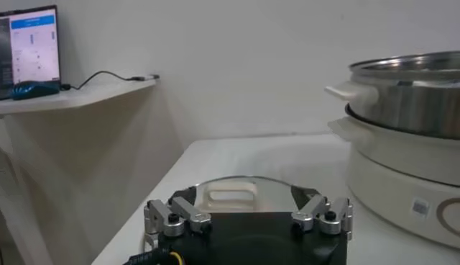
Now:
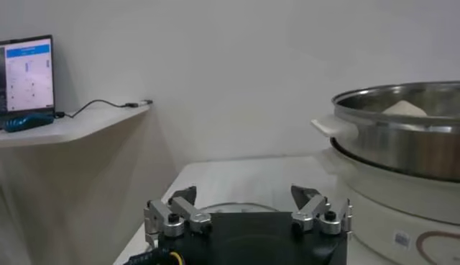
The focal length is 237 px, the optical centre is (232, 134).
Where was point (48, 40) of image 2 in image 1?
[53, 11]
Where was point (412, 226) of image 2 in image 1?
[433, 194]
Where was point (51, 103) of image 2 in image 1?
[57, 76]
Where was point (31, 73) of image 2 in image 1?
[36, 45]
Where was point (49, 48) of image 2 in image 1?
[54, 19]
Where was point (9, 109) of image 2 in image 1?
[15, 81]
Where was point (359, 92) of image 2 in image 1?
[379, 62]
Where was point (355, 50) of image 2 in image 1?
[372, 22]
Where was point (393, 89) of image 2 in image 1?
[415, 60]
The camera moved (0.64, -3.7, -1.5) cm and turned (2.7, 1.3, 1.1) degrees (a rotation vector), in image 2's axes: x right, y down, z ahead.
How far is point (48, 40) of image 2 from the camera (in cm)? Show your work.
Match in image 1: (53, 11)
Lens distortion: small
Without the rotation = (53, 11) rotated by (-2.7, -1.3, -1.1) degrees = (46, 26)
Parallax in y = 26 - 40 = -14 px
Pixels from centre = 26 - 134 = -108 px
Depth = (focal length * move down - pixels from centre * move ahead) / parallax = (237 * (-3.7) - (-108) * (-1.5)) / (-14) = (-876.9 - 162) / (-14) = -1038.9 / (-14) = 74.2 cm
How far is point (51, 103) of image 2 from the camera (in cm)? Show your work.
Match in image 1: (57, 76)
Lens distortion: small
Without the rotation = (57, 76) rotated by (-2.7, -1.3, -1.1) degrees = (49, 90)
Parallax in y = 90 - 103 = -13 px
Pixels from centre = 90 - 134 = -44 px
Depth = (focal length * move down - pixels from centre * move ahead) / parallax = (237 * (-3.7) - (-44) * (-1.5)) / (-13) = (-876.9 - 66) / (-13) = -942.9 / (-13) = 72.5 cm
